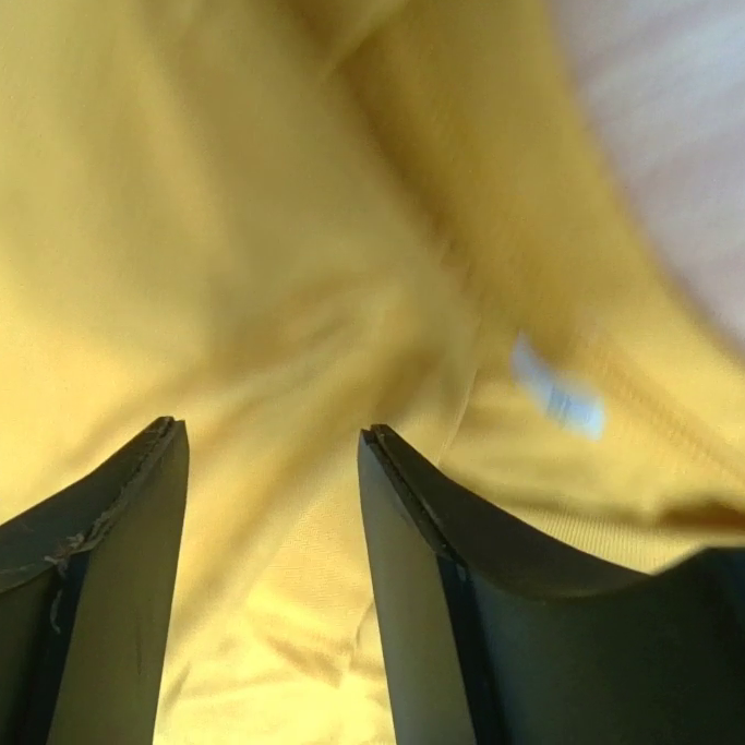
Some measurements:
Query: To grab the small white tag at pixel [569, 403], should the gripper head right or left in the camera's view?
Options: right | left
Result: right
Query: Should someone behind the camera, looking the same way, grab the cloth at pixel [240, 208] with their left or right hand to avoid reaching across their body?
Options: left | right
Result: left
Query: Would rotating the camera to the left push the small white tag at pixel [569, 403] further from the centre of view?
Options: yes | no
Result: yes
